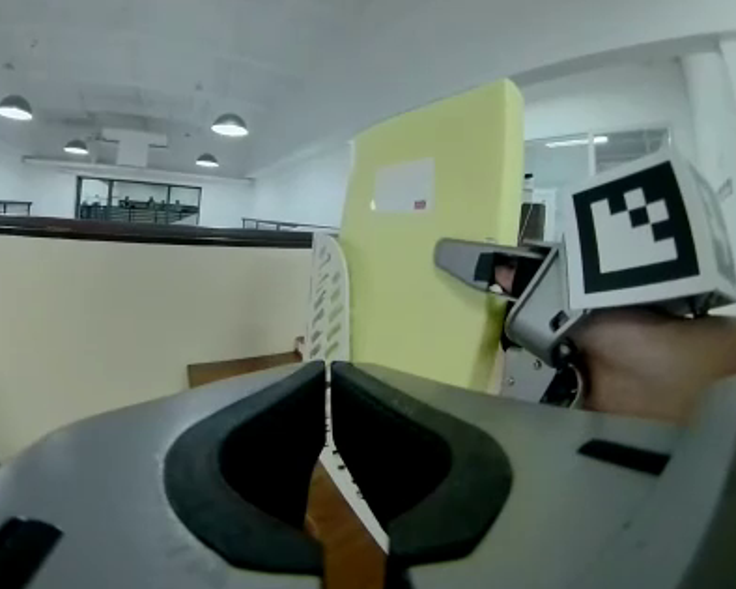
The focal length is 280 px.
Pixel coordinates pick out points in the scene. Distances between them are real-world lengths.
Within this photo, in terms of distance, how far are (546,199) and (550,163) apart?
0.477m

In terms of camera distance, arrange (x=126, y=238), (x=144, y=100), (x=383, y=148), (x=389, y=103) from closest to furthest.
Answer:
(x=383, y=148)
(x=126, y=238)
(x=389, y=103)
(x=144, y=100)

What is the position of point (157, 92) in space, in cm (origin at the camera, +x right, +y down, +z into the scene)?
(-354.4, -332.3, 314.5)

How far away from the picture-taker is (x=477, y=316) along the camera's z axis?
22.1cm

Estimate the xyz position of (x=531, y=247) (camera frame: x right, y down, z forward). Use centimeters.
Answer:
(10.2, -2.5, 16.7)

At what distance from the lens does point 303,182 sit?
4342 mm

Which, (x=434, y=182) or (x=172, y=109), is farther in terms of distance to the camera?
(x=172, y=109)

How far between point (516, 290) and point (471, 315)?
0.054 metres

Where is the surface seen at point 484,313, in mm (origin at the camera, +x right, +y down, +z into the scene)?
(89, 16, 216)

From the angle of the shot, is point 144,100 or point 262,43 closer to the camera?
point 262,43

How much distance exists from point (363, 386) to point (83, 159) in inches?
299.00

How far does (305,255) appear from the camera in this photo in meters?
0.651

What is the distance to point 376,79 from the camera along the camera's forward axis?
2488 mm

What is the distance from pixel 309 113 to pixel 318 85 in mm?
437

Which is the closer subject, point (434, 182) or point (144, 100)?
point (434, 182)

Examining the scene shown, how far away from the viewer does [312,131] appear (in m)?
3.472

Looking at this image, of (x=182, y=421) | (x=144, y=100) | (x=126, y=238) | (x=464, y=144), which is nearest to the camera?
(x=182, y=421)

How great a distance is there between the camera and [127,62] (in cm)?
226.8

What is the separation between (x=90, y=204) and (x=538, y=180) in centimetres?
824.0

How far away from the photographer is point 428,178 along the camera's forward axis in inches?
10.00

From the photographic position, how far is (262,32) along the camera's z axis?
2.355m

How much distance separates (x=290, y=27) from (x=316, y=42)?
442 millimetres

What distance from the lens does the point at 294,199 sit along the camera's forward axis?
4.569 m
